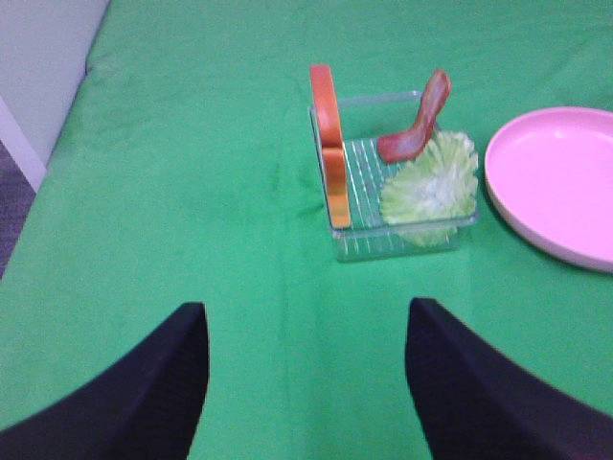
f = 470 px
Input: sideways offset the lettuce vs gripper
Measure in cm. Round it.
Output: 14 cm right
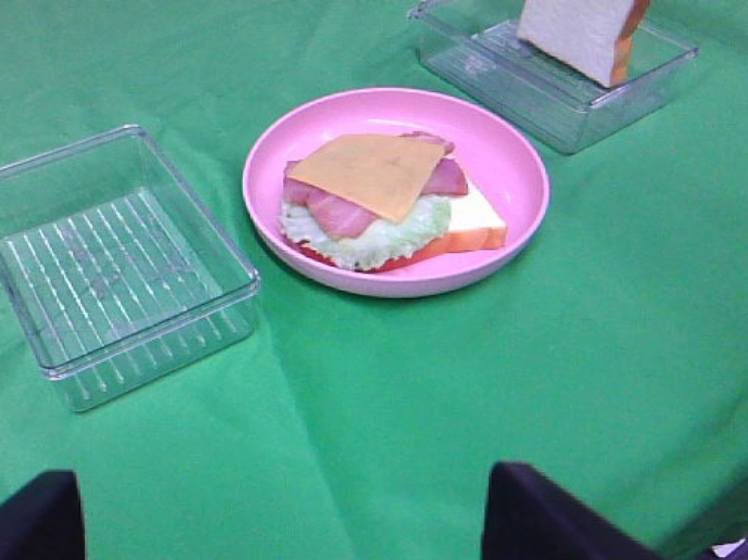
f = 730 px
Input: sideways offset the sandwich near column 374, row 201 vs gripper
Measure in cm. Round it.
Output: 7 cm right
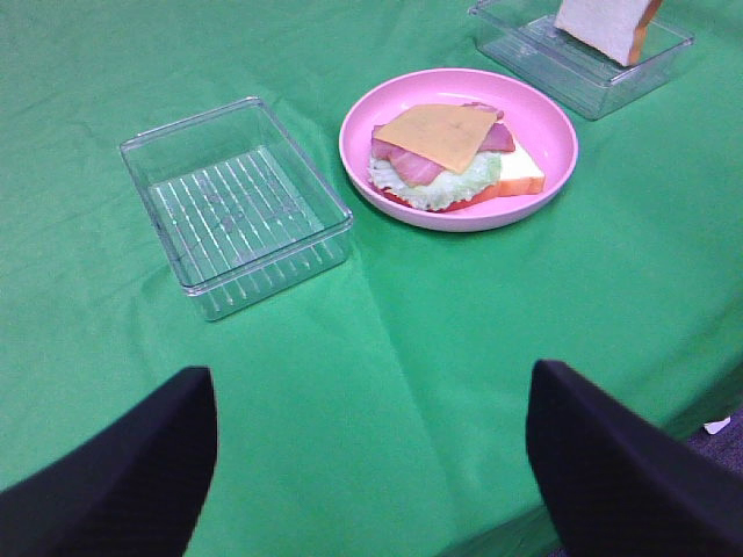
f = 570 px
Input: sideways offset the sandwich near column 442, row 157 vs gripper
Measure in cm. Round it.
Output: 7 cm right
